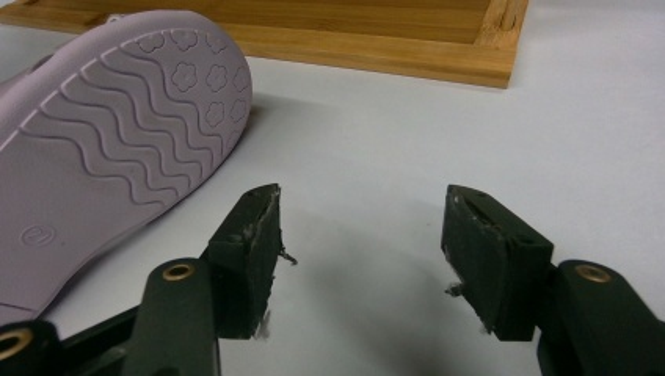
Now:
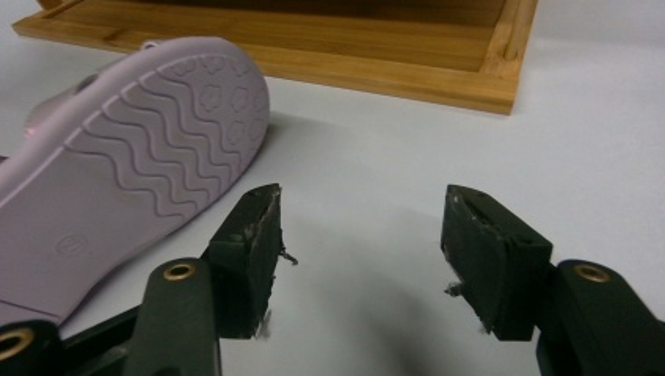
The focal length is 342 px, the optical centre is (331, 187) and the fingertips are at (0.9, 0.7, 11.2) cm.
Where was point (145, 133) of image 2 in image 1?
[111, 115]
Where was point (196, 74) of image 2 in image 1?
[166, 50]
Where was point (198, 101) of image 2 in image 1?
[170, 80]
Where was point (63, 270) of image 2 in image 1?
[33, 262]
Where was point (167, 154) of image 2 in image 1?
[138, 137]
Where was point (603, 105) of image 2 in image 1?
[606, 75]
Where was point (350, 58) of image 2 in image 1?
[339, 34]
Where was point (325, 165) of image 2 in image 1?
[313, 148]
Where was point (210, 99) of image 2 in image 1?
[184, 78]
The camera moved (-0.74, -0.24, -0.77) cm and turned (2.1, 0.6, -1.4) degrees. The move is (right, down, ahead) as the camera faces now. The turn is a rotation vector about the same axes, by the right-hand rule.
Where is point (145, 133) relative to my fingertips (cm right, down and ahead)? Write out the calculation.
Match in image 1: (111, 115)
Lens distortion: small
Without the rotation = (111, 115) rotated by (-2.1, -0.6, 1.4) degrees = (109, 122)
Parallax in x = 109 - 145 = -36 px
Pixels from centre = 109 - 331 = -222 px
Depth = (focal length * move right - pixels from centre * move ahead) / parallax = (342 * (-0.74) - (-222) * (-0.77)) / (-36) = (-253.08 - 170.94) / (-36) = -424.02 / (-36) = 11.8 cm
Right of the camera = (x - centre x) * depth / focal length = (145 - 331) * 11.8 / 342 = -6.4 cm
Down from the camera = (y - centre y) * depth / focal length = (133 - 187) * 11.8 / 342 = -1.9 cm
Offset = (right, down, depth) - fingertips = (-6.4, -1.9, 11.8) - (0.9, 0.7, 11.2) = (-7.3, -2.6, 0.6) cm
Is that point where the fingertips would close? no
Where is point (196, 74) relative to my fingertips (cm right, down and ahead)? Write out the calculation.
Match in image 1: (166, 50)
Lens distortion: small
Without the rotation = (166, 50) rotated by (-2.1, -0.6, 1.4) degrees = (167, 60)
Parallax in x = 167 - 196 = -29 px
Pixels from centre = 167 - 331 = -164 px
Depth = (focal length * move right - pixels from centre * move ahead) / parallax = (342 * (-0.74) - (-164) * (-0.77)) / (-29) = (-253.08 - 126.28) / (-29) = -379.36 / (-29) = 13.1 cm
Right of the camera = (x - centre x) * depth / focal length = (196 - 331) * 13.1 / 342 = -5.2 cm
Down from the camera = (y - centre y) * depth / focal length = (74 - 187) * 13.1 / 342 = -4.3 cm
Offset = (right, down, depth) - fingertips = (-5.2, -4.3, 13.1) - (0.9, 0.7, 11.2) = (-6.1, -5.0, 1.9) cm
Is that point where the fingertips would close? no
